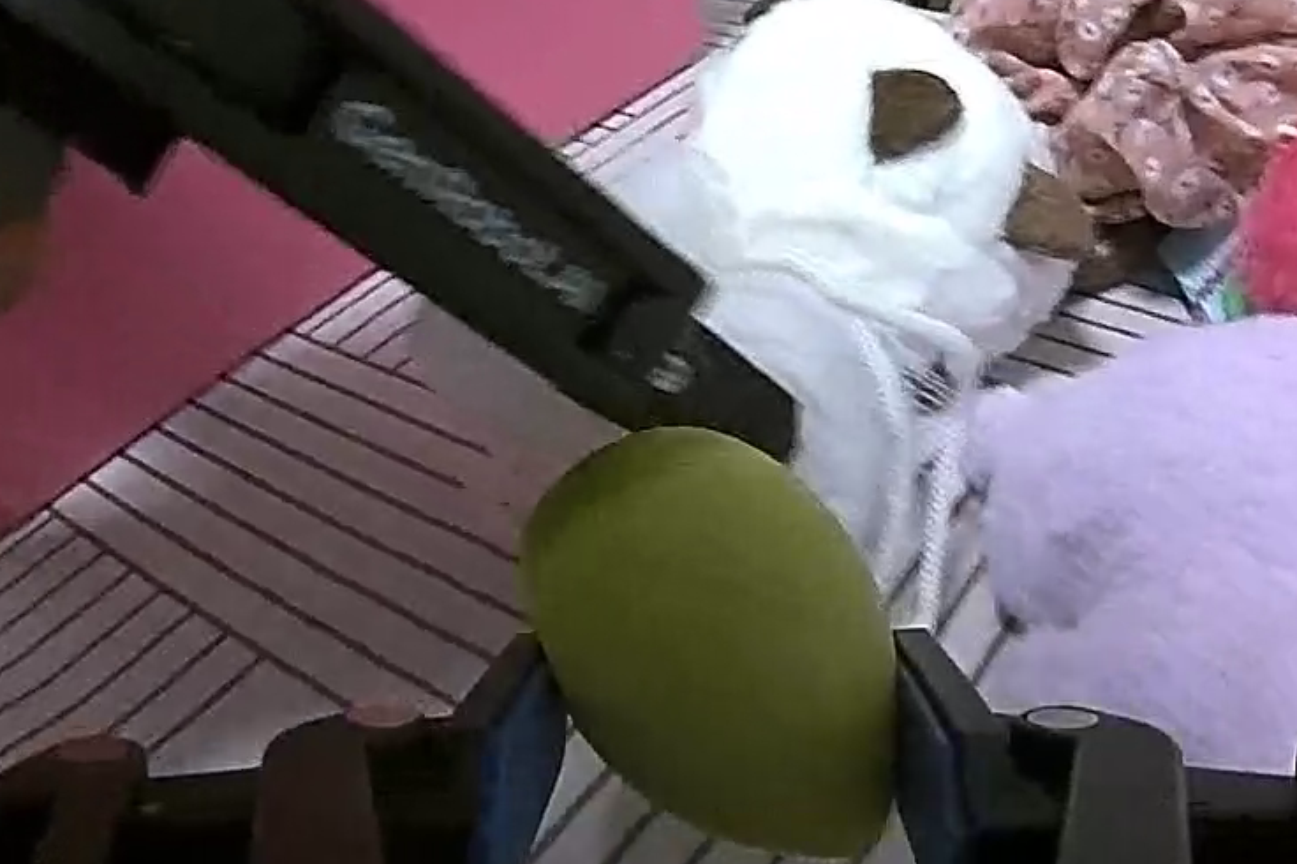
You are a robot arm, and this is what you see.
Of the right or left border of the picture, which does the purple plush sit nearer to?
Right

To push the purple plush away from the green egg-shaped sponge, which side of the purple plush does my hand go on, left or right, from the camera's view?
Left

